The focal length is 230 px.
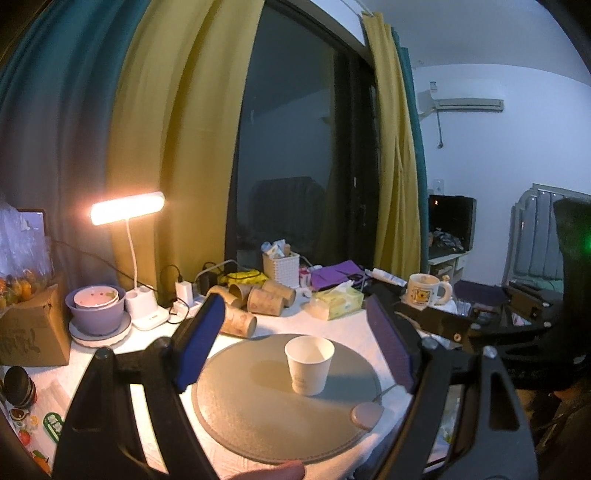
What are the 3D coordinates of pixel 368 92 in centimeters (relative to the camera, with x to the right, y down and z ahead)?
(52.7, -103.4, 130.1)

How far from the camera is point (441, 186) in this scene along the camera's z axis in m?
1.77

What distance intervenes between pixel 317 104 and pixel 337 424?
1.30m

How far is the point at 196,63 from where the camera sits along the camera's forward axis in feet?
1.44

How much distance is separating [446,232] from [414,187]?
0.78m

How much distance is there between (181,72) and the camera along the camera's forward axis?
43.8 centimetres

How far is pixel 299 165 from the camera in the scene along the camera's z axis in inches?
40.30

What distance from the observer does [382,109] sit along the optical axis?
1.11m

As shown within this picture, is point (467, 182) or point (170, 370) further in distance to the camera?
point (467, 182)

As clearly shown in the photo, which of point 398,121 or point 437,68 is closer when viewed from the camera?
point 398,121

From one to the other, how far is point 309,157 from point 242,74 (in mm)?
605

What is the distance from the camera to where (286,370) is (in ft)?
1.17

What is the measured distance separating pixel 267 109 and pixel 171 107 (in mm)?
461

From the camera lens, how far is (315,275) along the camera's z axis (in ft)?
2.54

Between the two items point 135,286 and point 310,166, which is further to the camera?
point 310,166

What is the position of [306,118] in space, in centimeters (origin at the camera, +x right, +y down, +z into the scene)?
(6.2, -60.6, 102.5)

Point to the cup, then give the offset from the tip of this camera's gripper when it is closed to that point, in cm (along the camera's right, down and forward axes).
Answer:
[308, 364], offset (2.0, 13.4, 13.9)

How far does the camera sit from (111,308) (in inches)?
13.36
